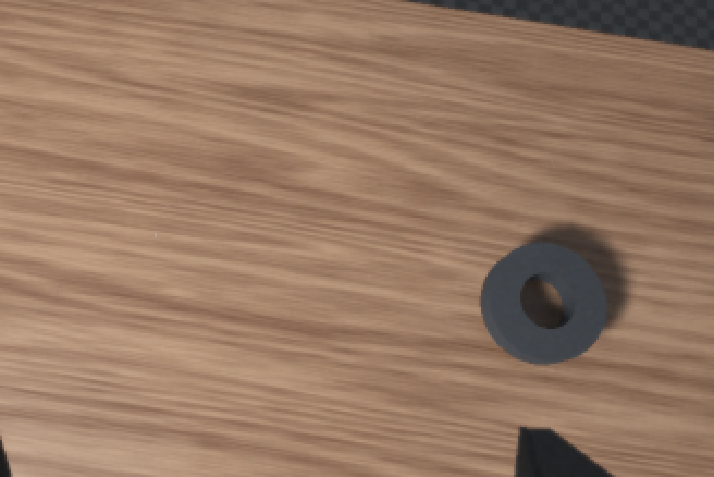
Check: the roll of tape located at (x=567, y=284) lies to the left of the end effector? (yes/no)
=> no
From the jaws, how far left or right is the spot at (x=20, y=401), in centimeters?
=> 16 centimeters left
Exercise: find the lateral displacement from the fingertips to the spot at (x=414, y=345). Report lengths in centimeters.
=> 5 centimeters right
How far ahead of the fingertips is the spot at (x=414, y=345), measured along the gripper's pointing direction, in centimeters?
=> 26 centimeters
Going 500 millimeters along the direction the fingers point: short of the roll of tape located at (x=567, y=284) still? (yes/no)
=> no
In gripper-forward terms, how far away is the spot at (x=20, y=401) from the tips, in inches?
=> 9 inches
